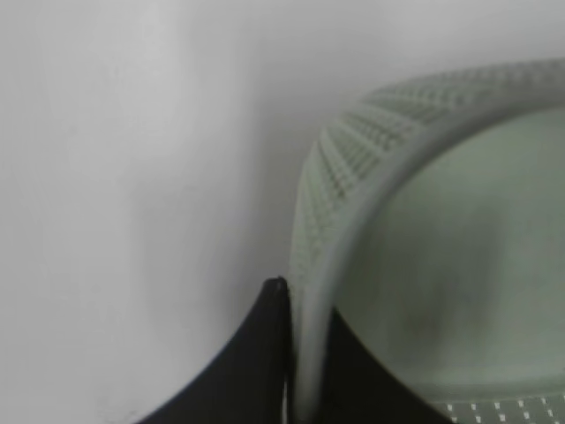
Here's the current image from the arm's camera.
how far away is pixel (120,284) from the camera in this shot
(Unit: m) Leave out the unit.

0.21

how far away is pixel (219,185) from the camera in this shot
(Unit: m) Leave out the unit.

0.19

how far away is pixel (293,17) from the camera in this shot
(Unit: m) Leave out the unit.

0.17

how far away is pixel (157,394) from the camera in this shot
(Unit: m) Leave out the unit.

0.23

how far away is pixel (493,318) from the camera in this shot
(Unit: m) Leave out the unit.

0.18

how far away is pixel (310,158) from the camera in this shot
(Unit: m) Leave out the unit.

0.19

